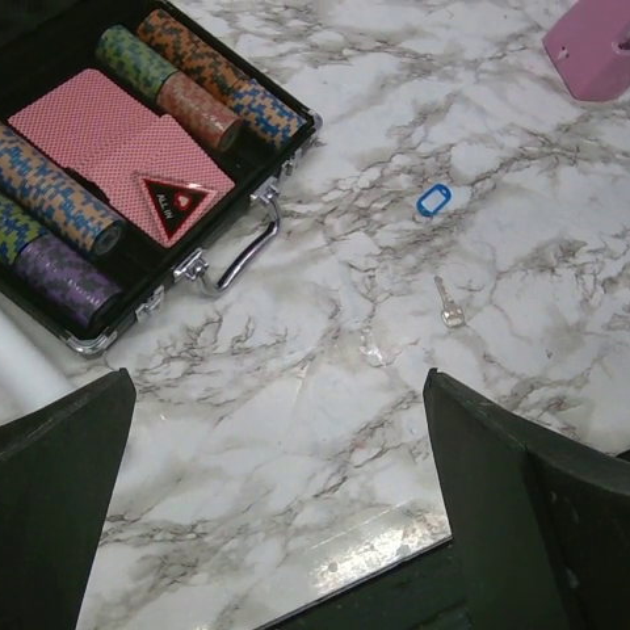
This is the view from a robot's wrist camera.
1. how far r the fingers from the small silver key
Approximately 367 mm
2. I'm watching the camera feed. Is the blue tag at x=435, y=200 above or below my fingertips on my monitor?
Above
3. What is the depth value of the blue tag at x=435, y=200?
Approximately 527 mm
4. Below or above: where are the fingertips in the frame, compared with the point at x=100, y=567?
Above
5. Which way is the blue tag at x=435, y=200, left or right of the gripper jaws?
Right
